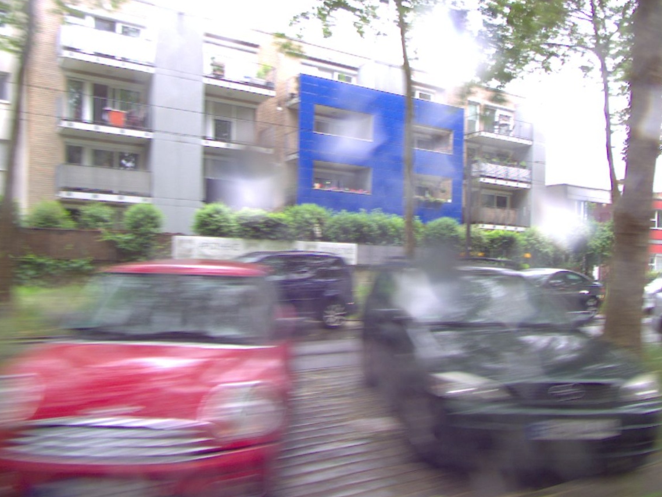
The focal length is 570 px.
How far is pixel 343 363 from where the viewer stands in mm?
7851

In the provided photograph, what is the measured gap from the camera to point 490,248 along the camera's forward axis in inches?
1263

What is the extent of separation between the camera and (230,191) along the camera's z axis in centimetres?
2704

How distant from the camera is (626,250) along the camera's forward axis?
7.15 meters

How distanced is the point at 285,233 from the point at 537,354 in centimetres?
2106

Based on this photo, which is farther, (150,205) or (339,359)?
(150,205)

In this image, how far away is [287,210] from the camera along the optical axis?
26146 mm

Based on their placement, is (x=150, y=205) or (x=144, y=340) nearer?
(x=144, y=340)

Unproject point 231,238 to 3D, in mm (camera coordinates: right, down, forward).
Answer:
(-4109, -389, 23405)

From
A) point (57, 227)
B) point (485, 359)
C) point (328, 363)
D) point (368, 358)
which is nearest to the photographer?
point (485, 359)

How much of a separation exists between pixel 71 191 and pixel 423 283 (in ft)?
68.6

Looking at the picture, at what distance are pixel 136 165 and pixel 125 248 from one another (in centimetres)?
641

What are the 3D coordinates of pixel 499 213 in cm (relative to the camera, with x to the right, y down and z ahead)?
(1078, -215, 3726)

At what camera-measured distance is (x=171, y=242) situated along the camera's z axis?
22140 mm

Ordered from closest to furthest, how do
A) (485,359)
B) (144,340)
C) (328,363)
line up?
1. (144,340)
2. (485,359)
3. (328,363)

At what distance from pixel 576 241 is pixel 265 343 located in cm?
3676

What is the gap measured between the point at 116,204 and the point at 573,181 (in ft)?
117

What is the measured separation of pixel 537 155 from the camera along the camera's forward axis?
39077 mm

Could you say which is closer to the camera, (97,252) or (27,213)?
(97,252)

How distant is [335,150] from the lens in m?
30.2

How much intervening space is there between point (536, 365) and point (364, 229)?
24021 millimetres

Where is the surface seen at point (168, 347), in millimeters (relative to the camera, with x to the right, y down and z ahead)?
(-971, 569, 3362)

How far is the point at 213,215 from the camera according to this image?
2316 cm
